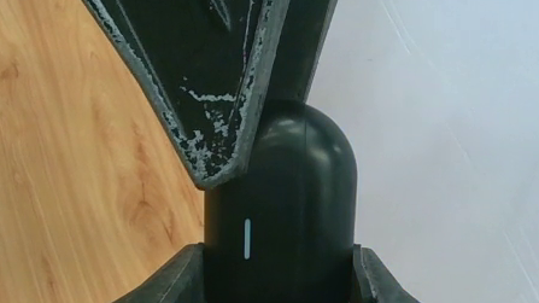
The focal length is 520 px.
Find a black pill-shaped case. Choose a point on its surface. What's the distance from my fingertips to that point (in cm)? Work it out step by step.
Where the fingertips would meet: at (270, 263), depth ≈ 14.9 cm
Black pill-shaped case: at (276, 210), depth ≈ 12.4 cm
Forward = object depth - fingertip depth = 12.4 - 14.9 = -2.5 cm
Right of the fingertips ≈ 0.2 cm
Down from the fingertips ≈ -1.6 cm
Total distance = sqrt(forward^2 + right^2 + down^2) = sqrt((-2.5)^2 + 0.2^2 + (-1.6)^2) = 3.0 cm
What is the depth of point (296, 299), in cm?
12.8
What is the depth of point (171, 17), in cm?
11.5
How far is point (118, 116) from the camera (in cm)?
50.9
